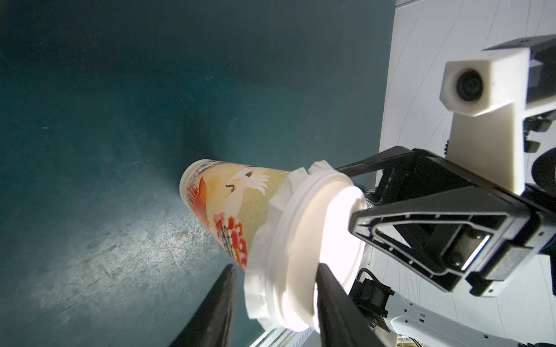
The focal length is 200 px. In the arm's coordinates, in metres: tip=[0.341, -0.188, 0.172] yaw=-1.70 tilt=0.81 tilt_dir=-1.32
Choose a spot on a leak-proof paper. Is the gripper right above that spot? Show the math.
Leak-proof paper: at (255, 300)
Spot straight below the gripper: (275, 278)
Offset right in the picture ≈ -0.007 m
Offset up in the picture ≈ -0.012 m
Picture right, in the arm's axes = (cos(yaw), sin(yaw)) = (cos(-1.70), sin(-1.70)) = (-0.129, -0.992)
Picture up, in the arm's axes = (-sin(yaw), cos(yaw)) = (0.992, -0.129)
Move = offset right × picture right + offset up × picture up = -0.007 × (-0.129, -0.992) + (-0.012) × (0.992, -0.129) = (-0.011, 0.008) m
New position = tip + move = (0.341, -0.188) + (-0.011, 0.008) = (0.330, -0.180) m
Length of the move = √((-0.011)² + 0.008²) = 0.014 m
Lined up (within 0.02 m)? 0.014 < 0.02, so yes
